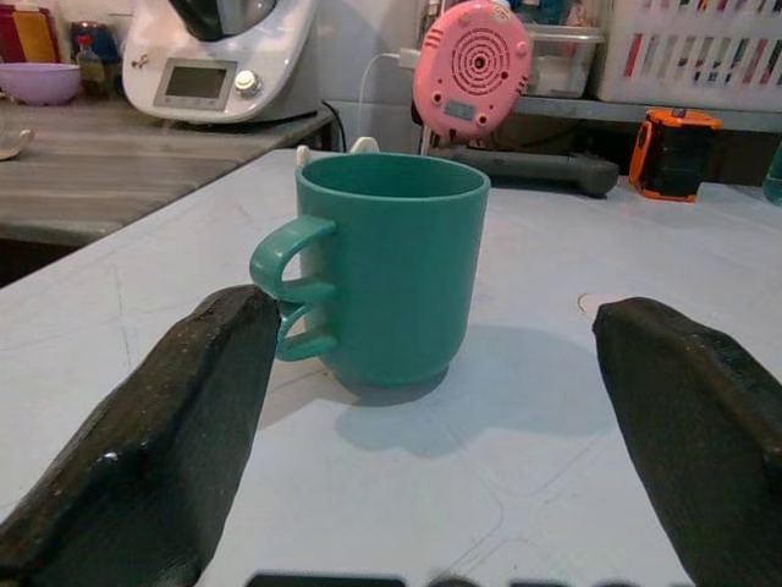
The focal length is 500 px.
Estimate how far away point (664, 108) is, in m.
0.586
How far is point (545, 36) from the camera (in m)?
0.584
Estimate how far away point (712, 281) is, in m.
0.352
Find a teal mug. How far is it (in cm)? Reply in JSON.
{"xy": [387, 270], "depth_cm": 18.3}
